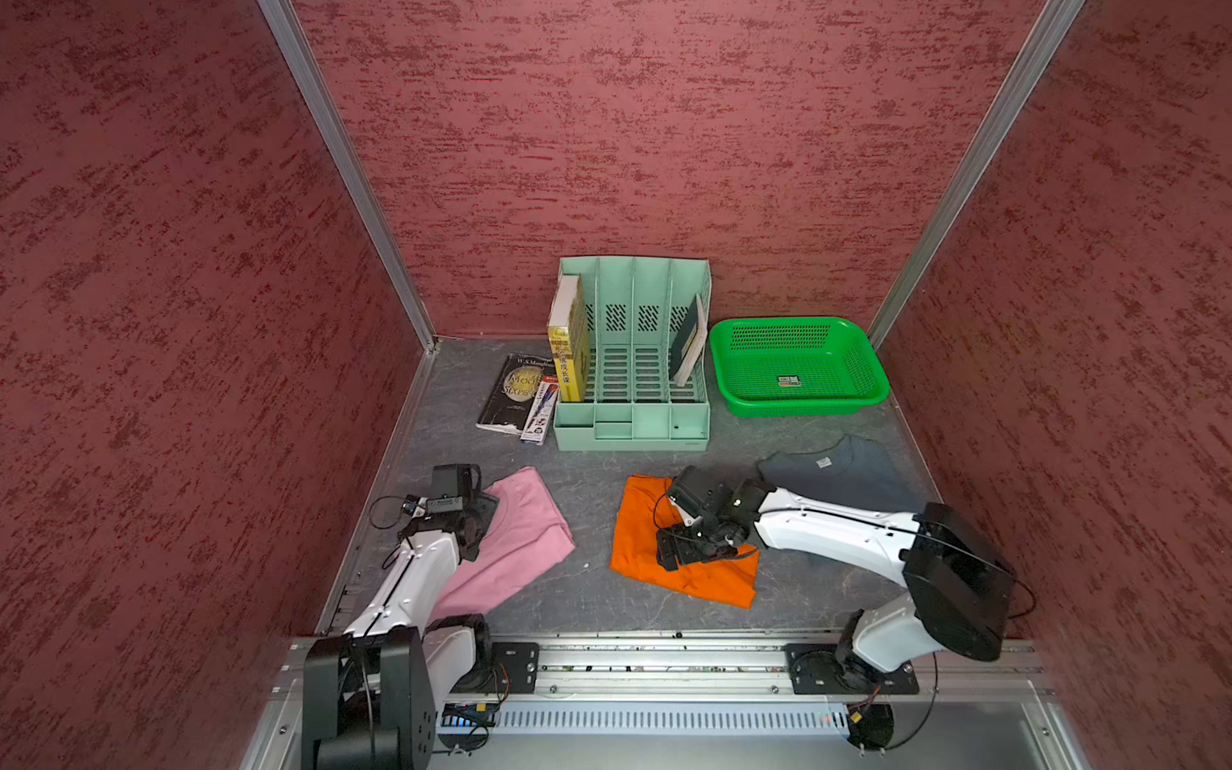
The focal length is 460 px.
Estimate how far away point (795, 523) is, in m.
0.552
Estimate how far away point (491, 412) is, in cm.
106.3
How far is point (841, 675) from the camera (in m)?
0.676
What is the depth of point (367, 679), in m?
0.443
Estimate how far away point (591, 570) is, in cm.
85.7
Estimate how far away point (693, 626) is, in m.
0.800
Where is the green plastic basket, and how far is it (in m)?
(764, 367), 1.171 m
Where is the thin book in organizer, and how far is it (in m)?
(689, 345), 1.032 m
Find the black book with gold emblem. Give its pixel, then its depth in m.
(507, 406), 1.068 m
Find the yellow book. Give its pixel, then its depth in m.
(570, 341), 0.897 m
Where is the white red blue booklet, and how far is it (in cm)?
(541, 408), 104.7 cm
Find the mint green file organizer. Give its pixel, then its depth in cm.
(649, 341), 117.2 cm
